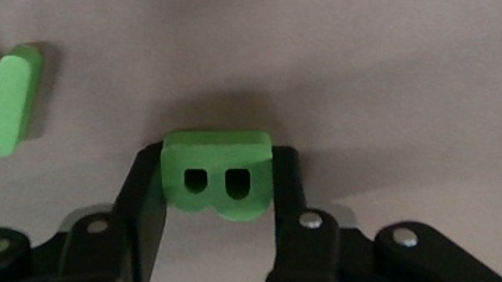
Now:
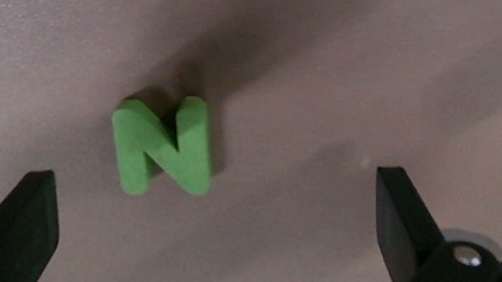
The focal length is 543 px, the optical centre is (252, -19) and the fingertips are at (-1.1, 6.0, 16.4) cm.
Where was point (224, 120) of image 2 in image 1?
[57, 83]
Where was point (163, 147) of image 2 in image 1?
out of view
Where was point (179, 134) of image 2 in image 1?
out of view
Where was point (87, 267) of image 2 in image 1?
out of view
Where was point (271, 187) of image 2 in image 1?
[85, 171]
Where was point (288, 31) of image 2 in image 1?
[166, 1]
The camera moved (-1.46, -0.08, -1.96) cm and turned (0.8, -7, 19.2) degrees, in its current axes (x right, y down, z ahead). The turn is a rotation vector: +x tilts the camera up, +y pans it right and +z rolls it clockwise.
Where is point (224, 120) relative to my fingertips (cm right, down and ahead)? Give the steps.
Same point in image 1: (57, 83)
Lens distortion: small
Without the rotation = (57, 83) rotated by (-0.8, 7, -19.2) degrees = (171, 134)
Shift in x = 171 - 224 = -53 px
Pixels from centre = 171 - 252 = -81 px
Depth = (focal length * move right - pixels from centre * move ahead) / shift = (543 * (-1.46) - (-81) * (-1.96)) / (-53) = (-792.78 - 158.76) / (-53) = -951.54 / (-53) = 18.0 cm
Right of the camera = (x - centre x) * depth / focal length = (224 - 252) * 18.0 / 543 = -0.9 cm
Down from the camera = (y - centre y) * depth / focal length = (120 - (-19)) * 18.0 / 543 = 4.6 cm
From the fingertips = (right, down, depth) - fingertips = (-0.9, 4.6, 18.0) - (-1.1, 6.0, 16.4) = (0.2, -1.4, 1.6) cm
Between the fingers? no
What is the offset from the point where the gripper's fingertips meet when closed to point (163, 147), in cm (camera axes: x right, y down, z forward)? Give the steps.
Same point in image 1: out of view, so can't triangulate
Depth: about 17.6 cm
Right of the camera = (x - centre x) * depth / focal length = (163 - 252) * 17.6 / 543 = -2.9 cm
Down from the camera = (y - centre y) * depth / focal length = (147 - (-19)) * 17.6 / 543 = 5.4 cm
From the fingertips = (right, down, depth) - fingertips = (-2.9, 5.4, 17.6) - (-1.1, 6.0, 16.4) = (-1.8, -0.6, 1.2) cm
Between the fingers? maybe
